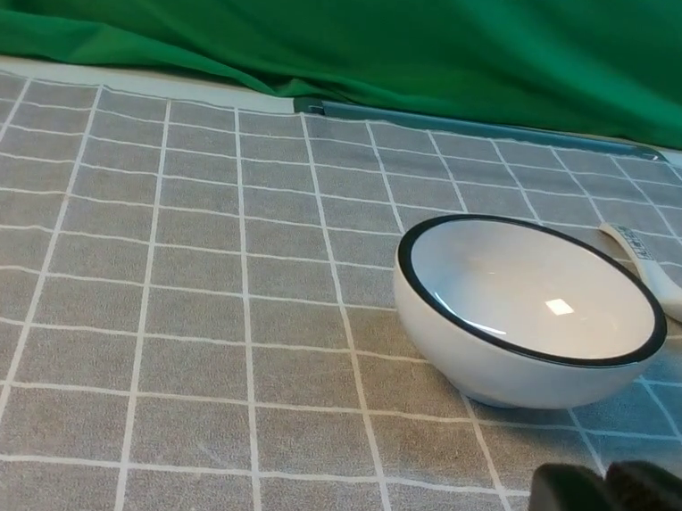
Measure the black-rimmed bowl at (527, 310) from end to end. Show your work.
True size: about 11.0 cm
Edge pixels: (395, 299), (666, 331)
Size in pixels = sqrt((666 - 395)^2 + (331 - 299)^2) = 273 px
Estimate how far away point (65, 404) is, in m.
0.31
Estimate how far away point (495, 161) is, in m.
0.58
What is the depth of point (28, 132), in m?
0.50
